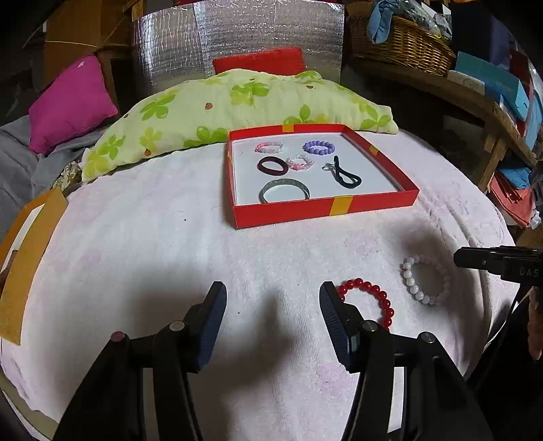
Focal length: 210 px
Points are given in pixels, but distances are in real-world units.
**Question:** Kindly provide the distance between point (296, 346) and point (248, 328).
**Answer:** Around 43 millimeters.

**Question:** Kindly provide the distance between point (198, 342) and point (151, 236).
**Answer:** Around 210 millimeters.

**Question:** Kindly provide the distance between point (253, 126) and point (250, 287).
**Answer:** Around 370 millimeters.

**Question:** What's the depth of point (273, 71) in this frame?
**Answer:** Approximately 724 millimeters.

